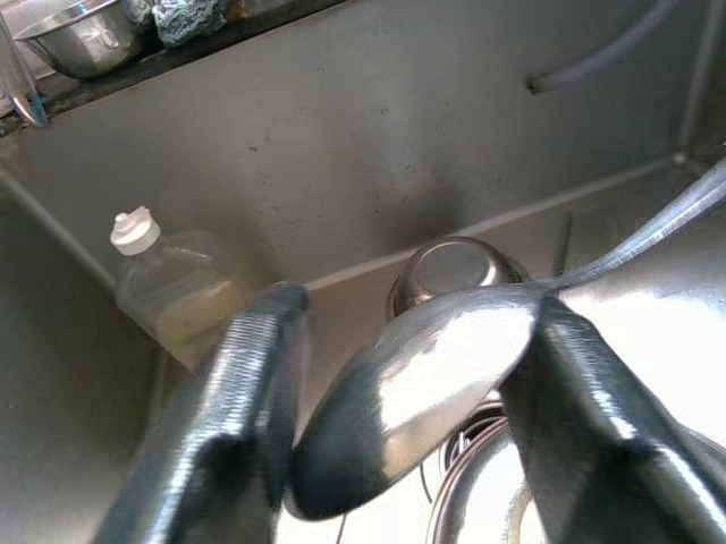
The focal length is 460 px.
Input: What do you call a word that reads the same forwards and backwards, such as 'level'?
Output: A word that reads the same in both directions is called a palindrome.
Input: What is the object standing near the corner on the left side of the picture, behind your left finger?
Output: A clear bottle with a white cap
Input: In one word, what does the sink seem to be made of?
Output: Metal
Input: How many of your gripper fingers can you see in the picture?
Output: I can see two of my gripper fingers.
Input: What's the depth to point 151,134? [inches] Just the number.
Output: 12.2
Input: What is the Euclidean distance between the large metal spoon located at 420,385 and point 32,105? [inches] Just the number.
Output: 13.0
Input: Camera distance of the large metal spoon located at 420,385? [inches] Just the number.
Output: 2.8
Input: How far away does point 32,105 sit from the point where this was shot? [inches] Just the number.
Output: 11.3
